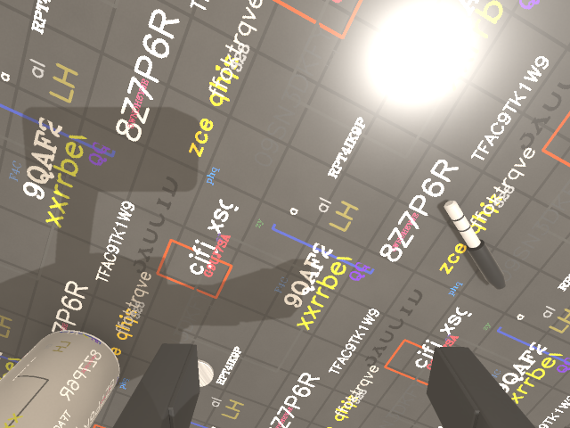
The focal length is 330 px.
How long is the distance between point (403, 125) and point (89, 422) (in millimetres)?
227

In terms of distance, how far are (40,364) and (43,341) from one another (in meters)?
0.025

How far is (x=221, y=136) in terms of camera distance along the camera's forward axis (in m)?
0.168

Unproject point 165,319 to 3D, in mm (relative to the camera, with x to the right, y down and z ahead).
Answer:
(-73, 65, 203)

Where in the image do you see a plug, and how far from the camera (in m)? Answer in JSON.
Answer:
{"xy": [476, 247], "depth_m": 0.180}

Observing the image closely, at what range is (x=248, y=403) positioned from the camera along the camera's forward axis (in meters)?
0.224

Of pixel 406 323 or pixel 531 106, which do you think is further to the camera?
pixel 406 323

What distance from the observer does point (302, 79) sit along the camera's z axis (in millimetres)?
159

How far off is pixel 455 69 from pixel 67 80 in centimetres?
18.6

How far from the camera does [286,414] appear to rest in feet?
0.745

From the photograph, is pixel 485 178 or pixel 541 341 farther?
pixel 541 341

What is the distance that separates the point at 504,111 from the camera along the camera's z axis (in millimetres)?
164

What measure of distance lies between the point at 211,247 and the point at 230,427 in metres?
0.137

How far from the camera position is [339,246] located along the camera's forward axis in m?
0.187

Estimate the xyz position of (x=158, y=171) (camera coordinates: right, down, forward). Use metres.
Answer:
(-0.066, -0.022, 0.173)

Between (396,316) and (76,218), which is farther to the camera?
(396,316)

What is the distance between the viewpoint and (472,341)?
0.208m

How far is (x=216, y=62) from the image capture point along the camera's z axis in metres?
0.157
